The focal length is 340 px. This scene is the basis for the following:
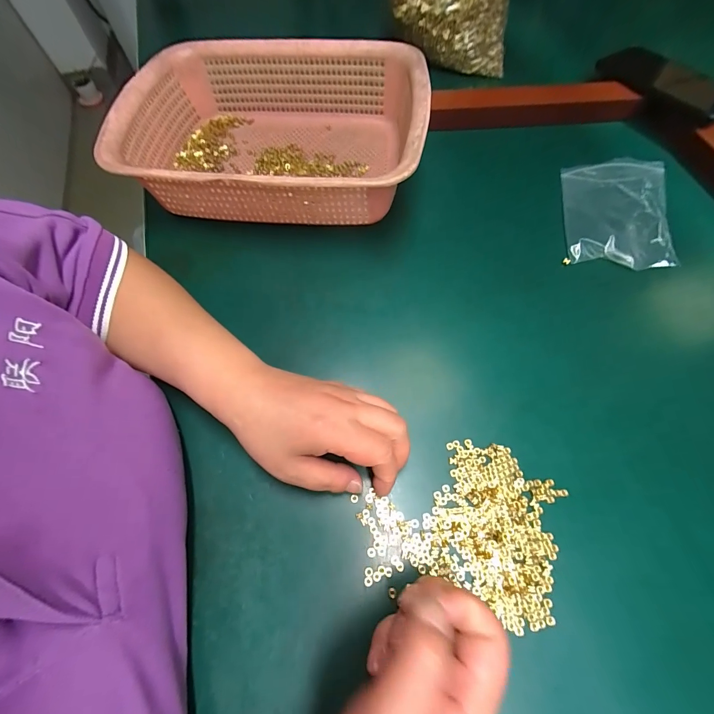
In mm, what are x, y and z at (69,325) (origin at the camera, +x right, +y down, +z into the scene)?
(-174, -19, 208)

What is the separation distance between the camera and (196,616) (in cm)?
22.5

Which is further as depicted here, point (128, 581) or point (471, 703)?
point (128, 581)

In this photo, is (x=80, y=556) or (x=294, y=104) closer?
(x=80, y=556)

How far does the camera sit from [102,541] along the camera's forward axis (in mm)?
174

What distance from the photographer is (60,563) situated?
0.517ft

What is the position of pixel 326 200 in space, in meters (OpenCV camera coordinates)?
(-0.028, -0.141, 0.311)

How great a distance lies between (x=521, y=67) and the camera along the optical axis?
0.765m

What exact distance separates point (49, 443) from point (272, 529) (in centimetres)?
14.4

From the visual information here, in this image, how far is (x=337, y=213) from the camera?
0.332 meters

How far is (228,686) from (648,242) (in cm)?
50.5

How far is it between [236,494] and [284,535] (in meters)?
0.046

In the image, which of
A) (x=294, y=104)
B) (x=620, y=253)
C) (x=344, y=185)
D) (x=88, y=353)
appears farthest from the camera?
(x=294, y=104)

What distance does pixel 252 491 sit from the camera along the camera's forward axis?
0.845ft

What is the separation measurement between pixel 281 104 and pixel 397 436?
0.432m

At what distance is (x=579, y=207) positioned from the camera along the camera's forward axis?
0.369 meters

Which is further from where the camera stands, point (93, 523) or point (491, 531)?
point (491, 531)

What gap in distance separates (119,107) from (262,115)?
0.524ft

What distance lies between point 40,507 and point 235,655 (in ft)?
0.488

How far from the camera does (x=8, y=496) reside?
5.99 inches

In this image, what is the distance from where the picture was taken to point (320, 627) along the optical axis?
22.2cm

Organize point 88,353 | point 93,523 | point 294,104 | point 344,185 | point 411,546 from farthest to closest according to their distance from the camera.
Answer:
1. point 294,104
2. point 344,185
3. point 411,546
4. point 88,353
5. point 93,523

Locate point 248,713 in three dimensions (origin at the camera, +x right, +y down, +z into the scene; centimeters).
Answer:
(-6.5, 21.3, 20.5)
